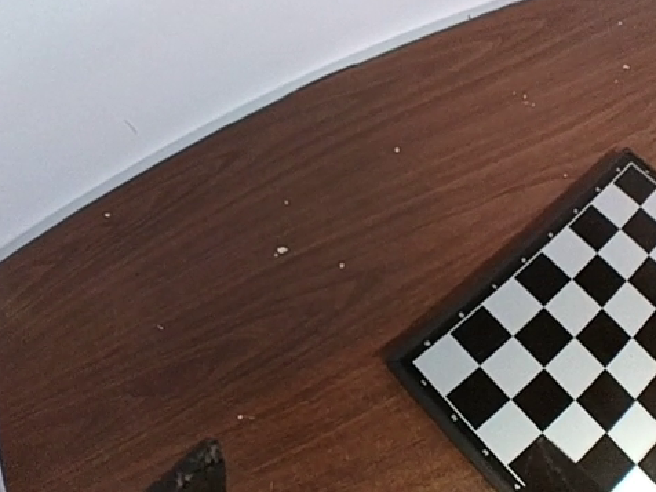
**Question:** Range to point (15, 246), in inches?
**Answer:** Roughly 19.0 inches.

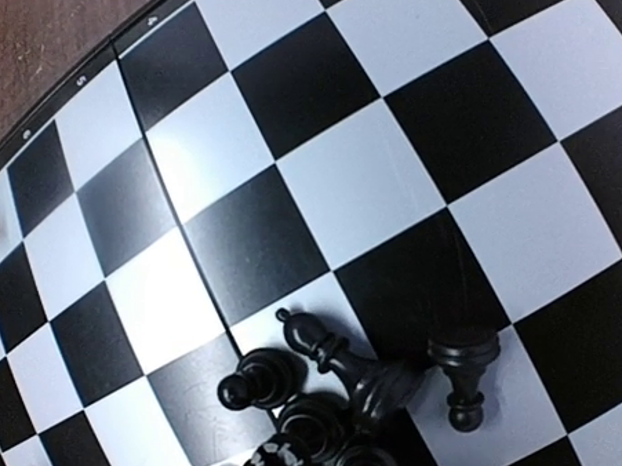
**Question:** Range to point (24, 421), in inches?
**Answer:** Roughly 5.7 inches.

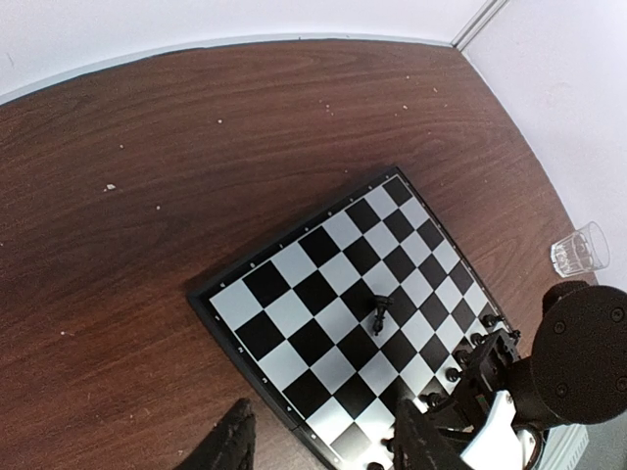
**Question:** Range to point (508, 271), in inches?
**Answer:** Roughly 16.8 inches.

